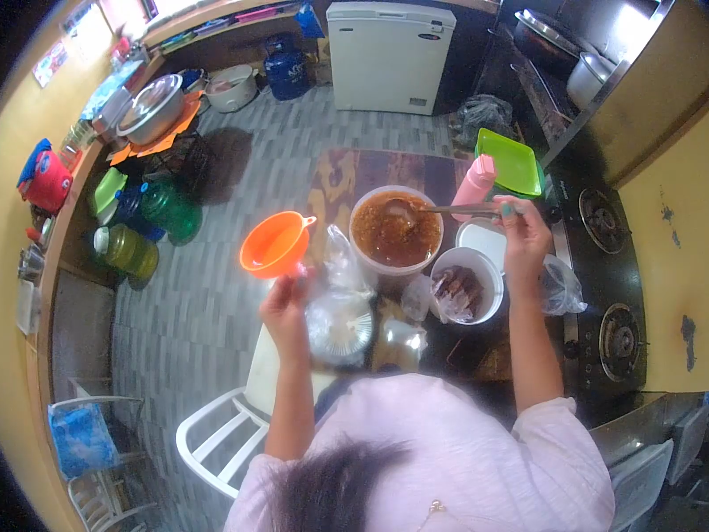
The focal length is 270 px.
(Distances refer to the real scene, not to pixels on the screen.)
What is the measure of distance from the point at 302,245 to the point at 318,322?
0.998 feet

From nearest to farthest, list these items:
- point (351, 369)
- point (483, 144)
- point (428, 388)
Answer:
point (428, 388) → point (351, 369) → point (483, 144)

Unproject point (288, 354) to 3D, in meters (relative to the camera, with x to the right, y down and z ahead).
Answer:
(-0.084, 0.109, 0.322)

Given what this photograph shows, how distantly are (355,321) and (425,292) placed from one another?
0.177 m

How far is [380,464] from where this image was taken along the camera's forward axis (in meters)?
0.204

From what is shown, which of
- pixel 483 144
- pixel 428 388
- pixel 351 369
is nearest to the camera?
pixel 428 388

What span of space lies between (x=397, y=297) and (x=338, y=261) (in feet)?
0.529

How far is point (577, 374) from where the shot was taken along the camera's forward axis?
0.476m

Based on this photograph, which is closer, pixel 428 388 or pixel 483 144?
pixel 428 388

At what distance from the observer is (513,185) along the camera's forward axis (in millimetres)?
599

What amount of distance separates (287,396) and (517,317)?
318 mm

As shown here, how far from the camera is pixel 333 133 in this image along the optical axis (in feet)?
5.597

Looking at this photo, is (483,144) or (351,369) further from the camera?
(483,144)

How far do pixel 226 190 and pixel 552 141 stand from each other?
5.662 ft

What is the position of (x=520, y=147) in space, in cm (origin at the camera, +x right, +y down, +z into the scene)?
(46.8, -35.1, 62.8)

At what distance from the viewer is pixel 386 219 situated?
0.479 m

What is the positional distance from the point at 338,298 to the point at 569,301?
1.775 ft

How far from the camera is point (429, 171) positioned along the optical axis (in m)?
0.761

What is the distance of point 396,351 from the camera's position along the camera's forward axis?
0.593 m

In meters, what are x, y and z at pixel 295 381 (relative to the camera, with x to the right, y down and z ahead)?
(-0.078, 0.147, 0.322)

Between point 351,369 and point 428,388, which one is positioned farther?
point 351,369

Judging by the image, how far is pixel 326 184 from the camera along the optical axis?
29.80 inches

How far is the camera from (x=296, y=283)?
1.102ft
